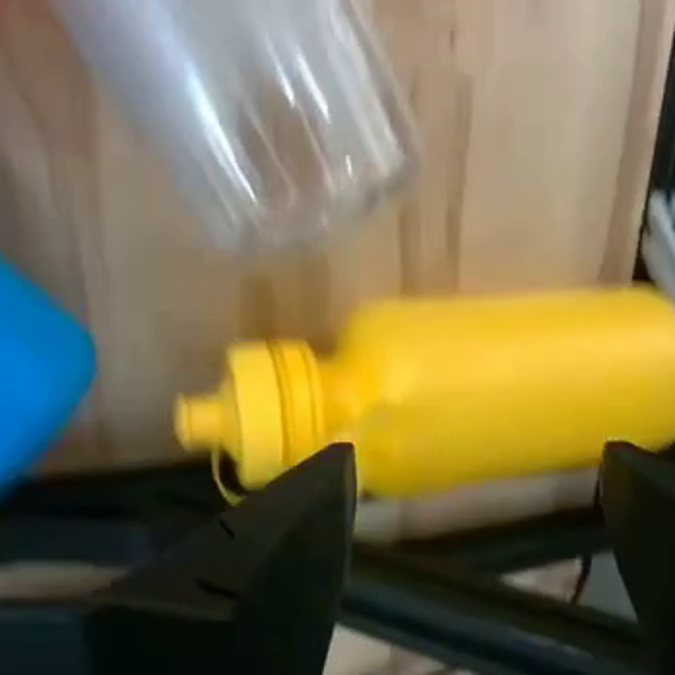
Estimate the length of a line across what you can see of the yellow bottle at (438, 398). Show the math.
Physical span ≈ 6.8 cm
Opposite edges: (433, 300), (443, 490)
Apparent span = √((443 - 433)² + (490 - 300)²) = 190 px
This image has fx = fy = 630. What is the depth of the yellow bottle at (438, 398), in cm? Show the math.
Depth = focal length × physical span / apparent span = 630 × 6.8 / 190 = 22.5 cm
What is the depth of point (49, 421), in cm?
16.2
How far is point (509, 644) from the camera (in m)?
0.172
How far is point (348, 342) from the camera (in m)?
0.223
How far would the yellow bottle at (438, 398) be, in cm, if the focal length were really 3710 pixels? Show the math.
Depth = focal length × physical span / apparent span = 3710 × 6.8 / 190 = 132.8 cm
